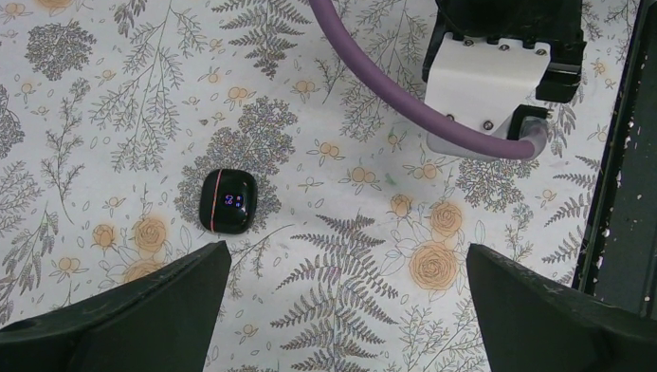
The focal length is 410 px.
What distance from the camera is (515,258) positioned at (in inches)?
12.89

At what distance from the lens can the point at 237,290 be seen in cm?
33.6

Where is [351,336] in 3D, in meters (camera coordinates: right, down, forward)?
(0.019, 0.121, 0.324)

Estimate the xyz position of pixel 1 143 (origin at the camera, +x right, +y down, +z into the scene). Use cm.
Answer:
(-28.6, -3.7, 37.2)

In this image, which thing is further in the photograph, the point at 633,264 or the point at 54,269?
the point at 54,269

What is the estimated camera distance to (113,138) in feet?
1.206

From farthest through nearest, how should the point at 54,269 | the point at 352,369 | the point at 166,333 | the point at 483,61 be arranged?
the point at 54,269 → the point at 352,369 → the point at 483,61 → the point at 166,333

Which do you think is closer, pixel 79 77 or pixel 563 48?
pixel 563 48

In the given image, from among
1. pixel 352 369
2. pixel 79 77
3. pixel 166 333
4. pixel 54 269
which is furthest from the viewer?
pixel 79 77

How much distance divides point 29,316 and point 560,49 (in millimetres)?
434

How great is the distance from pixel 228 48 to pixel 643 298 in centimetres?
41.5

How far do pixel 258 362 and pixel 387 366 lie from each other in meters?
0.103

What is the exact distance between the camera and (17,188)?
0.364m

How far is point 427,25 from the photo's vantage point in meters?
0.372

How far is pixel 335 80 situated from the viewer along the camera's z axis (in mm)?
367

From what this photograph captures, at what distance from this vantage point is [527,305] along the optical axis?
0.094 m

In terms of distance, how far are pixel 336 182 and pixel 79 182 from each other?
221 millimetres

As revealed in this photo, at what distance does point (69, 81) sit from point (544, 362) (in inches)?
16.84

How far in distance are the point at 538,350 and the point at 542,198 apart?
0.929 feet

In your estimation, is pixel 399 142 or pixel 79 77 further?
pixel 79 77

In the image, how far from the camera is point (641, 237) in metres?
0.323

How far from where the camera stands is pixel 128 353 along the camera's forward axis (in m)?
0.085

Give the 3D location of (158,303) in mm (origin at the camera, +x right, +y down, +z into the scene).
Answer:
(-40, 28, 97)
